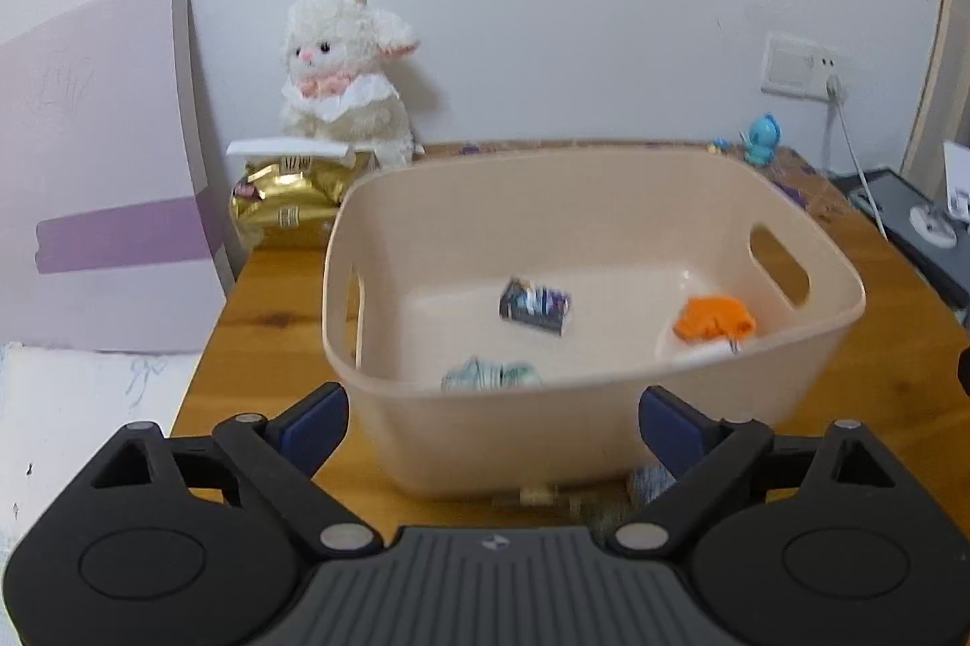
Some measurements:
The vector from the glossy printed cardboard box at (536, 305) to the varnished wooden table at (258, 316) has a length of 23.4 cm.
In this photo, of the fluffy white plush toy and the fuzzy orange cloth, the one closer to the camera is the fuzzy orange cloth.
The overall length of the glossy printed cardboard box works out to 5.1 cm.
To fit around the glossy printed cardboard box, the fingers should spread 3.1 cm.
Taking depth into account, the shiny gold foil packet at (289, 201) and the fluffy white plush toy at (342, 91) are 13.4 cm apart.
